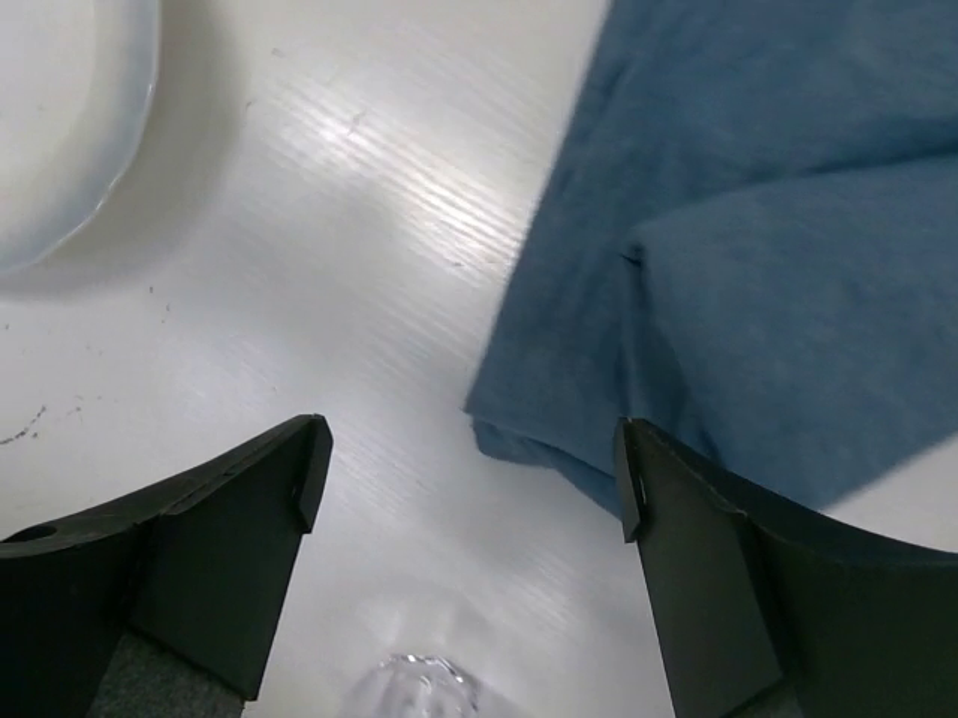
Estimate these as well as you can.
Compute the lateral displacement of the plate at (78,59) from the center of the fingertips.
Left: 18.5 centimetres
Is the pointing axis of your fingers within 4.1 centimetres of the cloth at (737,269)?
No
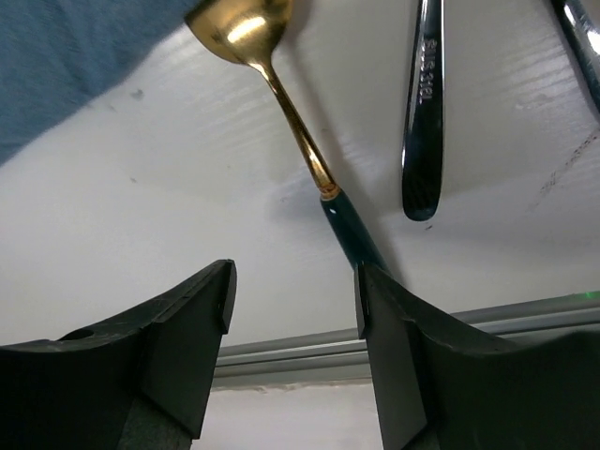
Compute the lateral displacement of the cloth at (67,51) from the center of the fingertips.
Left: 8.3 centimetres
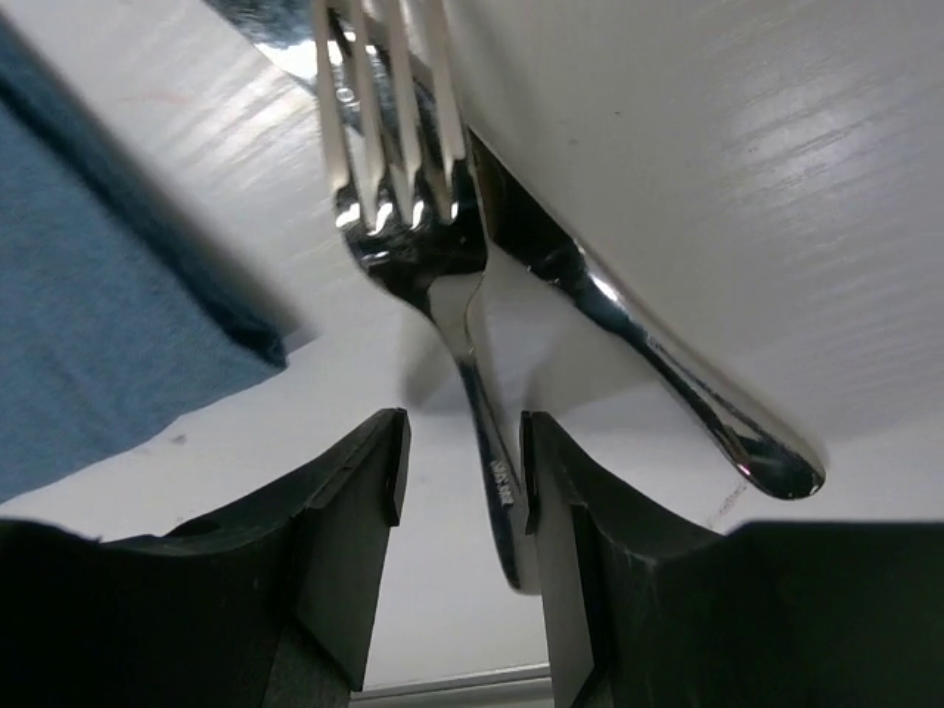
Compute the lateral displacement of the cloth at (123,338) from the center of the fingertips.
Left: 8.4 centimetres
